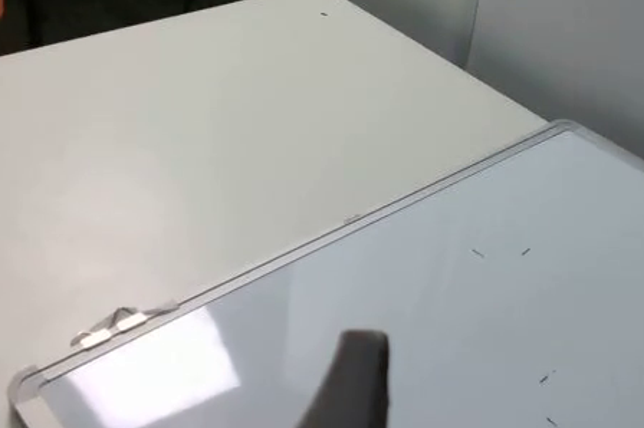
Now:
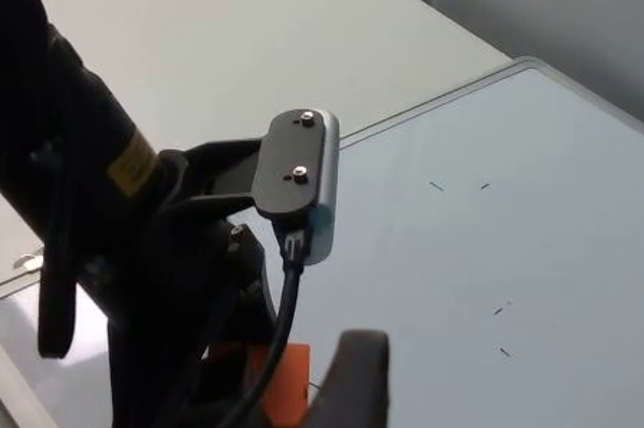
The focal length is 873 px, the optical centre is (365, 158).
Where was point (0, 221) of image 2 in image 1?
[57, 300]
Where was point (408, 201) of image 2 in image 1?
[450, 269]
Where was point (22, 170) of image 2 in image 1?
moved
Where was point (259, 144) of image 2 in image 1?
moved
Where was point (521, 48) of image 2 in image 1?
[555, 110]
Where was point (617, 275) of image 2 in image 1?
out of view
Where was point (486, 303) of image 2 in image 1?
[530, 371]
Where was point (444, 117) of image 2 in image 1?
[483, 182]
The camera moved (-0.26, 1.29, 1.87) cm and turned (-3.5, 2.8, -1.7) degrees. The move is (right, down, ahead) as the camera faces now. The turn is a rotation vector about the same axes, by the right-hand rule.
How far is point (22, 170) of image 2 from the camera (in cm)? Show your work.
Same point in image 1: it moved, so can't triangulate
Depth ≈ 31.5 cm
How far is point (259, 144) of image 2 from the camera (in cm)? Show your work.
Same point in image 1: it moved, so can't triangulate
Depth ≈ 37.9 cm
